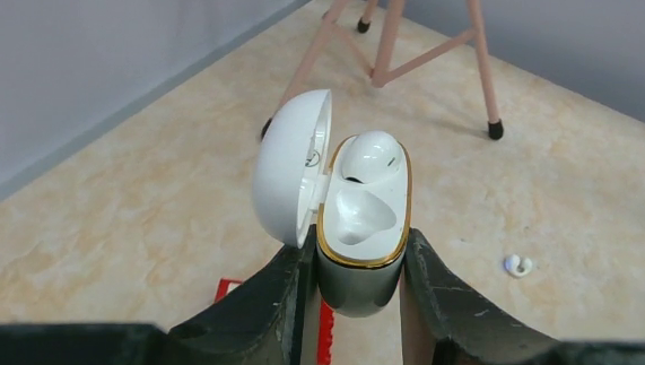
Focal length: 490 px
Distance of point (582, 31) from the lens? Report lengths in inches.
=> roughly 28.5 inches
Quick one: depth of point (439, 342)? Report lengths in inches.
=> roughly 2.8 inches
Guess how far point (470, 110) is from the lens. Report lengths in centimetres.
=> roughly 66.8 centimetres
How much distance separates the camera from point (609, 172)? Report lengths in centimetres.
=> roughly 61.4 centimetres
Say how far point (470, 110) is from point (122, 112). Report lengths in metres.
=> roughly 0.453 metres
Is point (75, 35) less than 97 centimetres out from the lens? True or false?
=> true
